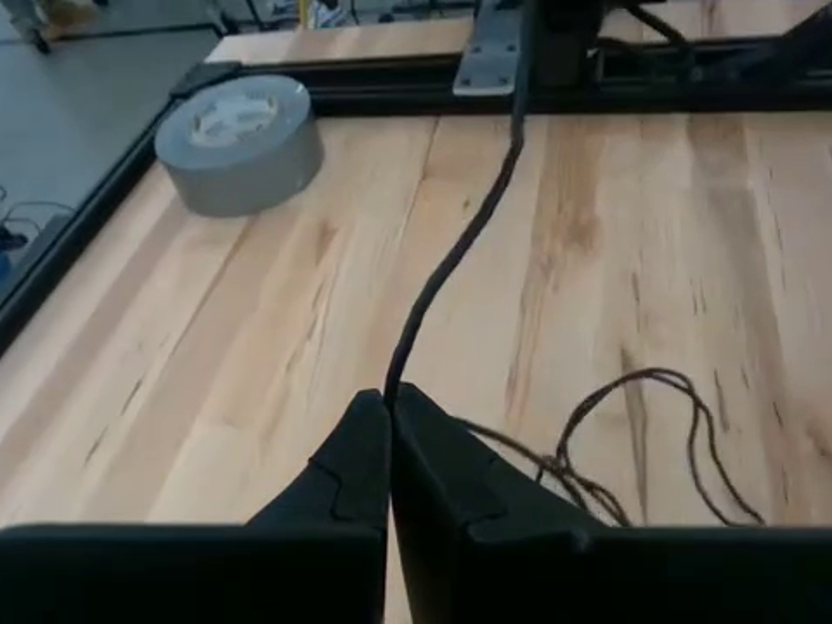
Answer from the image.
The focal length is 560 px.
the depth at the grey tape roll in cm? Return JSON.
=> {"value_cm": 43.7}
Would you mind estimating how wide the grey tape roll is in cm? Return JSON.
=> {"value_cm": 12.3}
